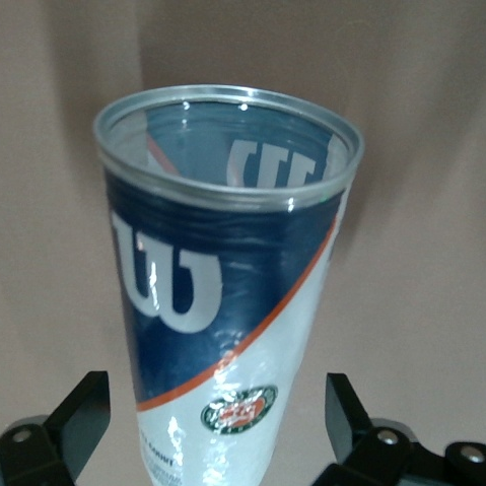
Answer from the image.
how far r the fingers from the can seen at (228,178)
0.091 metres.

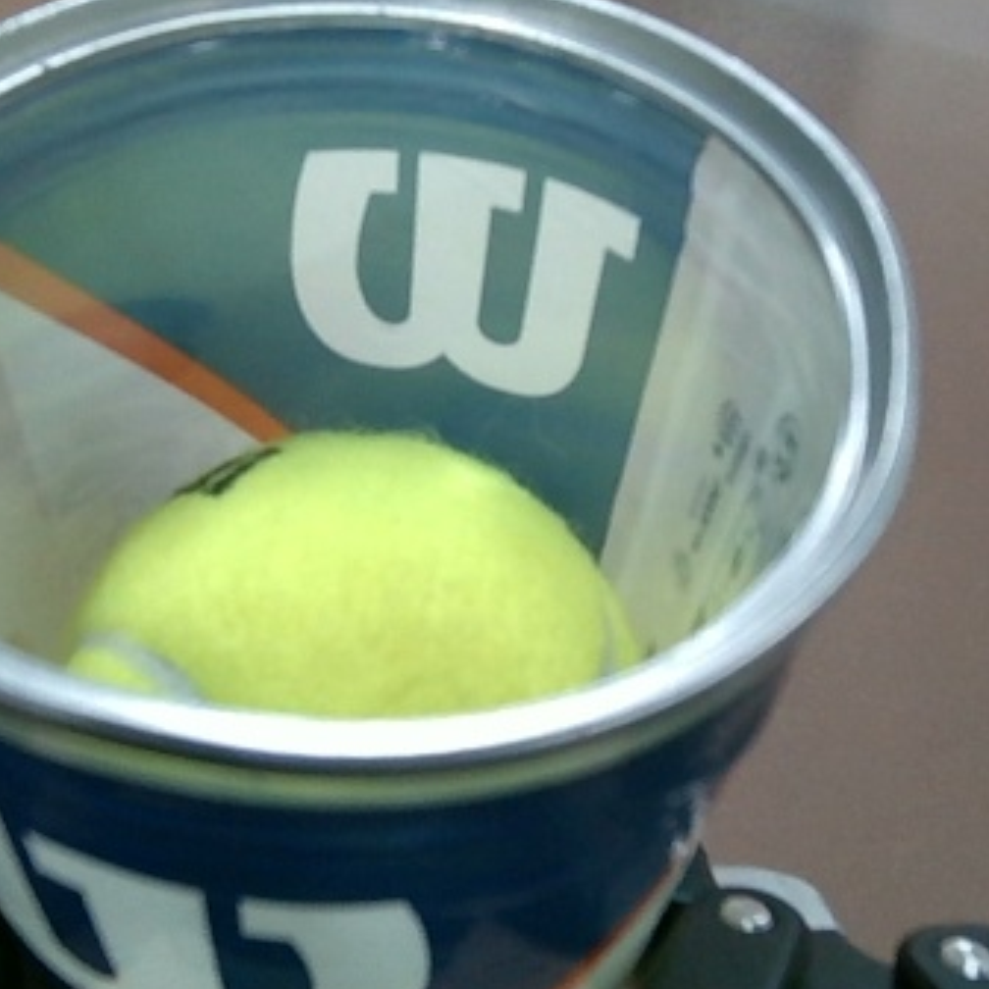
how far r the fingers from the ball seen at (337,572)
0.050 metres.

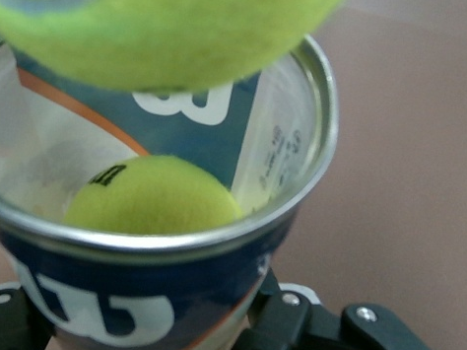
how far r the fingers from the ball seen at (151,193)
0.044 metres.

